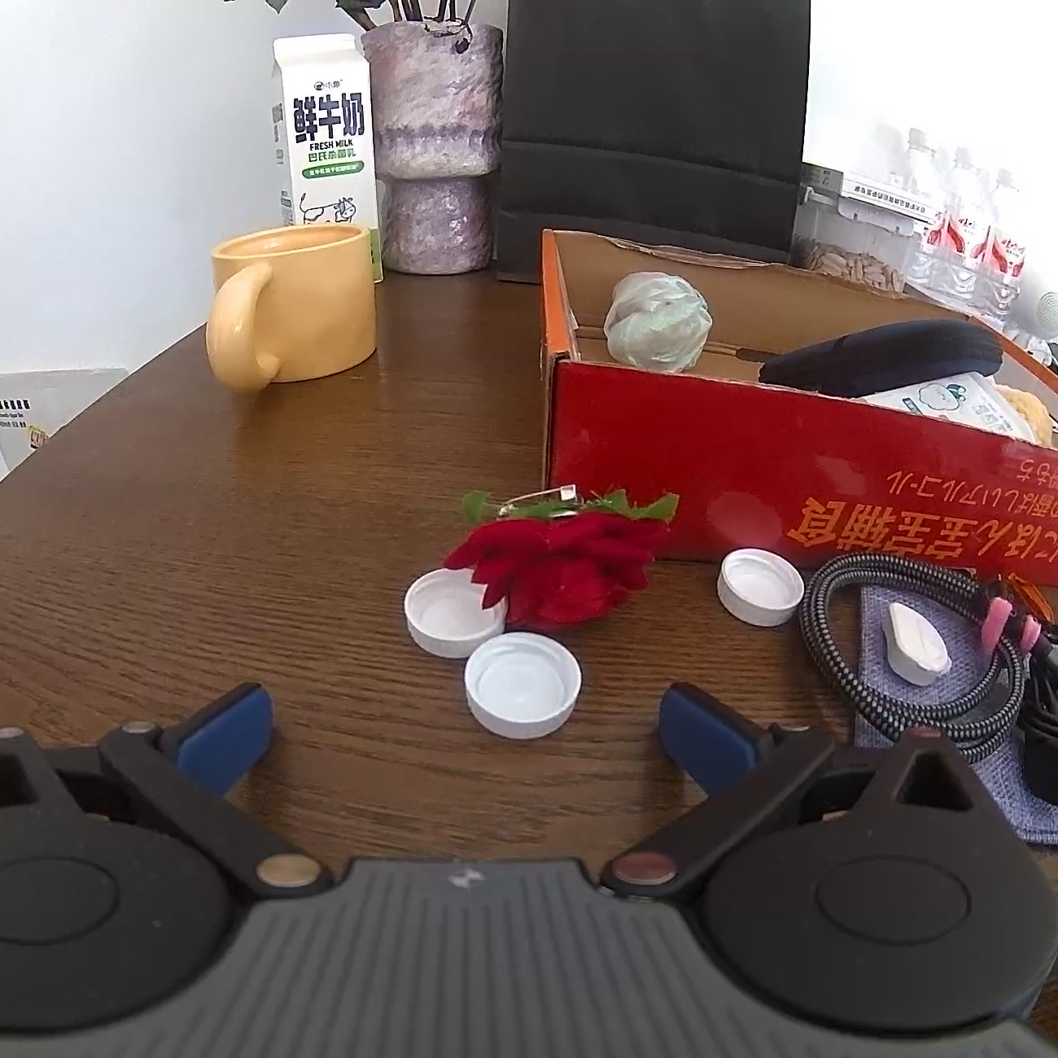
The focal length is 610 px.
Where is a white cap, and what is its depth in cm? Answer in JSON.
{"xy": [523, 684], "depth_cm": 15.3}
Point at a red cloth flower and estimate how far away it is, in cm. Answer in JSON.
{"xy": [558, 566], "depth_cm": 15.3}
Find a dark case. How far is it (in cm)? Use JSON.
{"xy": [880, 356], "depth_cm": 21.9}
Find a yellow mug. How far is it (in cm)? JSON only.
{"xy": [290, 314], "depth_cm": 29.7}
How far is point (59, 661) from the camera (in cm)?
16.5
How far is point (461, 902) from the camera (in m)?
0.05
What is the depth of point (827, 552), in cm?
19.3
